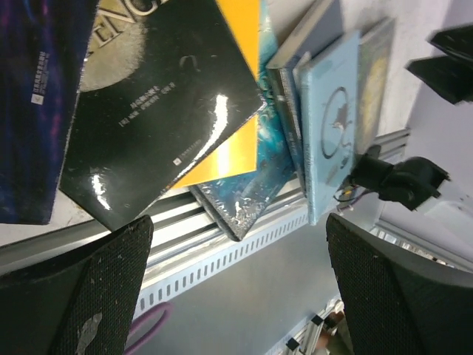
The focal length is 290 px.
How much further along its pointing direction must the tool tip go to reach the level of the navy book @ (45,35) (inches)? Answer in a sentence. The navy book @ (45,35) lies ahead of the gripper tips, along the gripper axis, by 2.1 inches.
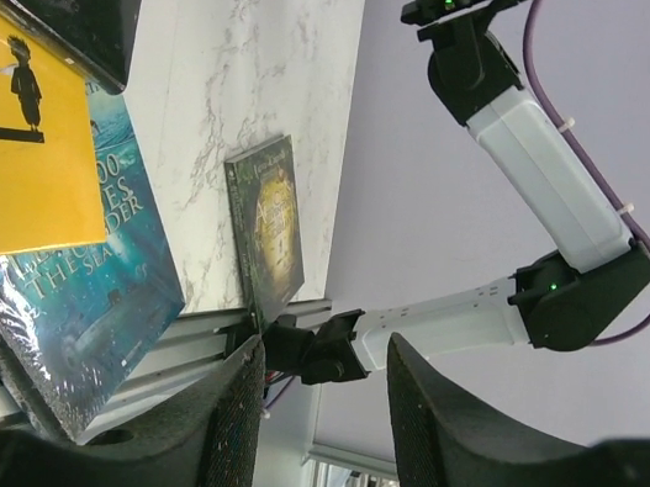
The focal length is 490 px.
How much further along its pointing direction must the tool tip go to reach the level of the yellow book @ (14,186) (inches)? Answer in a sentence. The yellow book @ (14,186) lies ahead of the gripper tips, along the gripper axis, by 4.1 inches.
